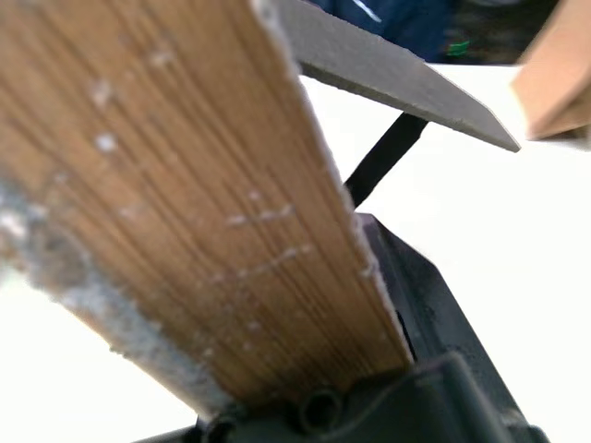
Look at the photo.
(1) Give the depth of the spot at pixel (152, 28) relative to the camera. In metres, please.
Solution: Approximately 0.037 metres.
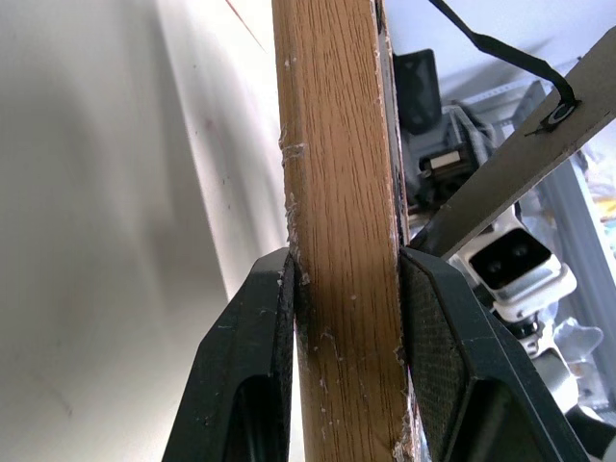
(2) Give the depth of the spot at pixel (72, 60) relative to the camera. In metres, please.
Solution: Approximately 0.146 metres.
